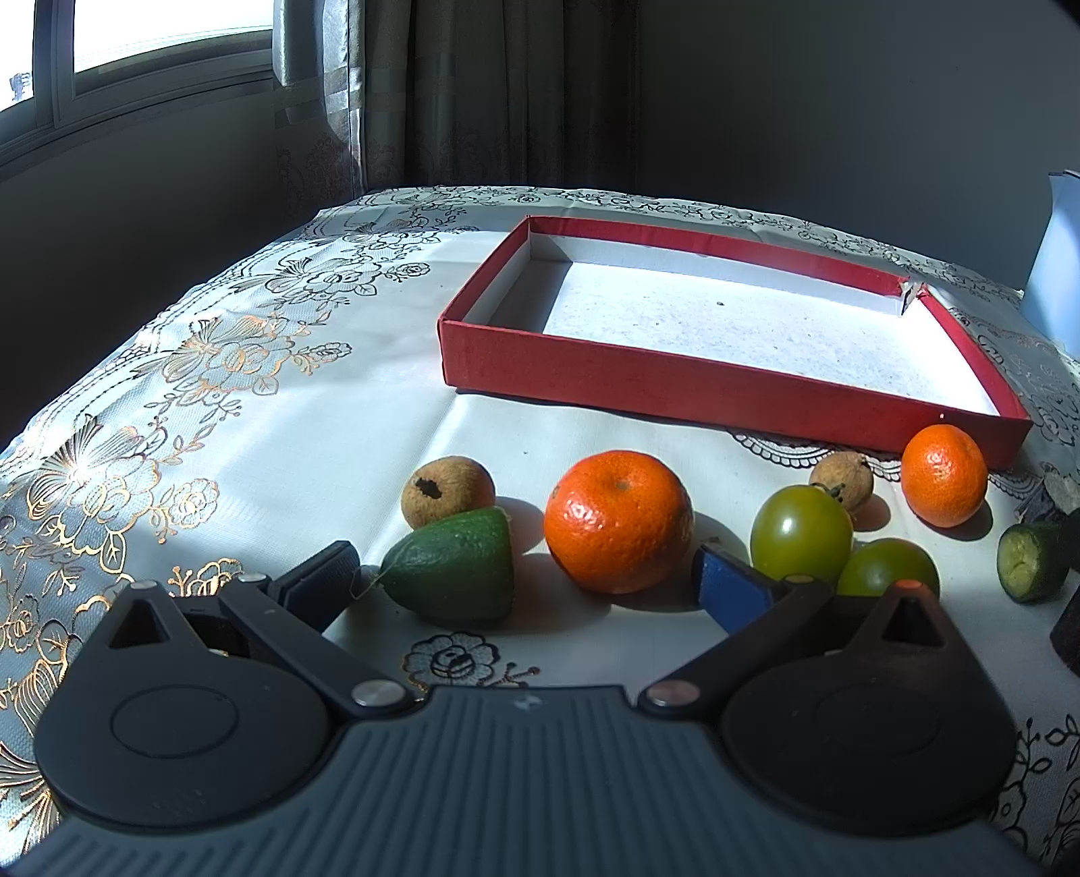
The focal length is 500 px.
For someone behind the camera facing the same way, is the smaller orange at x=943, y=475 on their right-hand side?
yes
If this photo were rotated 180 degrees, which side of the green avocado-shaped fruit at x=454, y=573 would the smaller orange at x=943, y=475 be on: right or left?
left
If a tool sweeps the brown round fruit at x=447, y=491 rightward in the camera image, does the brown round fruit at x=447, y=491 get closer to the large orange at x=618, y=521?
yes
